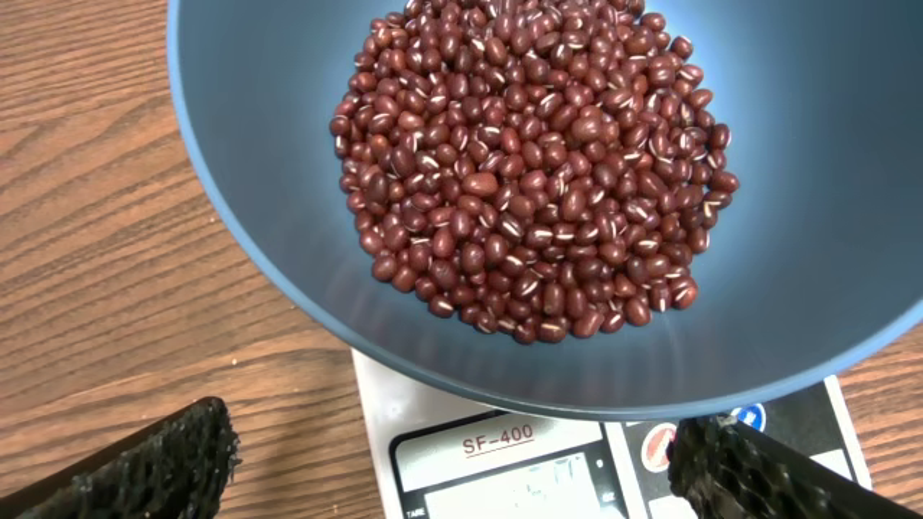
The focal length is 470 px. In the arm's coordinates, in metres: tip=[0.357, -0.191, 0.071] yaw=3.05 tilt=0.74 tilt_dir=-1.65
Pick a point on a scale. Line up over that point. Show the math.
Scale: pixel (472, 460)
Spot straight below the gripper: (462, 416)
Gap right in the image ≈ 0.003 m
Gap up in the image ≈ -0.013 m
Image right, in the arm's axes = (cos(yaw), sin(yaw)) = (cos(3.05), sin(3.05)) = (-0.996, 0.091)
Image up, in the arm's axes = (-sin(yaw), cos(yaw)) = (-0.091, -0.996)
Move = gap right × image right + gap up × image up = 0.003 × (-0.996, 0.091) + (-0.013) × (-0.091, -0.996) = (-0.002, 0.013) m
Target = tip + move = (0.357, -0.191) + (-0.002, 0.013) = (0.355, -0.178) m
Distance to move = √((-0.002)² + 0.013²) = 0.013 m
Lined up already (within 0.02 m)? 0.013 < 0.02, so yes
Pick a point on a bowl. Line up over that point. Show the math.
Bowl: pixel (809, 273)
Spot straight below the gripper: (462, 416)
Gap right in the image ≈ 0.077 m
Gap up in the image ≈ 0.032 m
Image right, in the arm's axes = (cos(yaw), sin(yaw)) = (cos(3.05), sin(3.05)) = (-0.996, 0.091)
Image up, in the arm's axes = (-sin(yaw), cos(yaw)) = (-0.091, -0.996)
Move = gap right × image right + gap up × image up = 0.077 × (-0.996, 0.091) + 0.032 × (-0.091, -0.996) = (-0.080, -0.025) m
Target = tip + move = (0.357, -0.191) + (-0.080, -0.025) = (0.277, -0.216) m
Distance to move = √((-0.080)² + (-0.025)²) = 0.084 m
Lined up already (within 0.02 m)? 0.084 ≥ 0.02, so no
